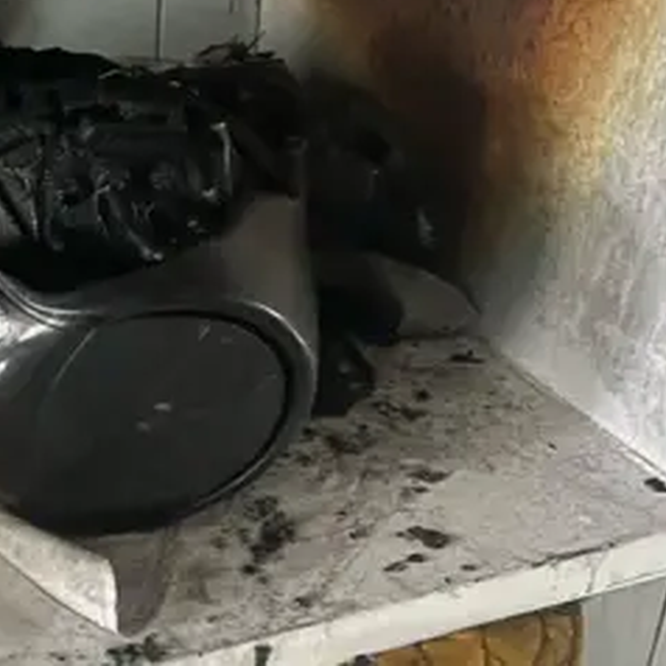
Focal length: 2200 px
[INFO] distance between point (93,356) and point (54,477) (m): 0.1
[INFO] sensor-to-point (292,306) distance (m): 1.4
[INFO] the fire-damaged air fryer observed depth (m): 1.3
